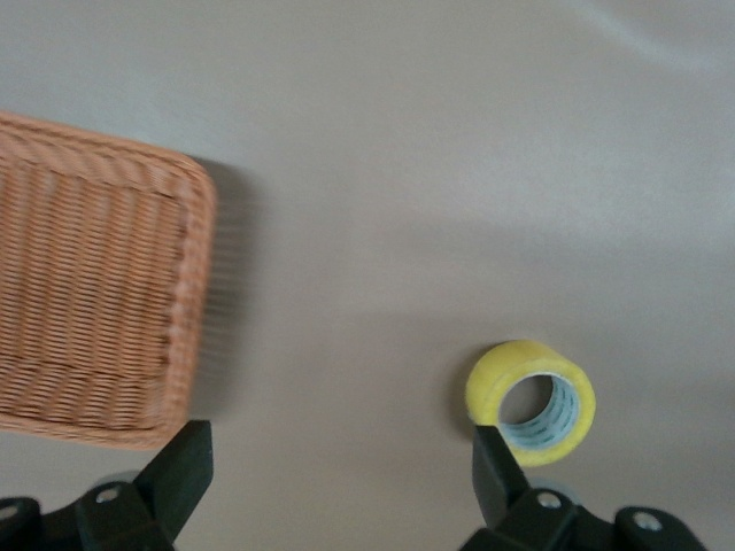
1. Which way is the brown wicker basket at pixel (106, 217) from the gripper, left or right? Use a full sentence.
In the photo, the brown wicker basket at pixel (106, 217) is found to the left of the gripper.
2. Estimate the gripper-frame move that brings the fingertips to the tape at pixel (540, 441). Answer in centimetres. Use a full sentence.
The hand-frame displacement from the fingertips to the tape at pixel (540, 441) is 17.4 cm right, 11.7 cm down and 25.6 cm forward.
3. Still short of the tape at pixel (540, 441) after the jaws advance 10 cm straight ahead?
Yes.
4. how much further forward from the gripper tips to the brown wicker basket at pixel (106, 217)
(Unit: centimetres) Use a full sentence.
The forward offset of the brown wicker basket at pixel (106, 217) from the gripper's fingertips along the gripper's axis is 22.6 cm.
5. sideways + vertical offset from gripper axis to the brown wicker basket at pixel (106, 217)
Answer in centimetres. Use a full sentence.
Aligning the claw with the brown wicker basket at pixel (106, 217) in the gripper's frame takes 21.9 cm left and 9.7 cm up.
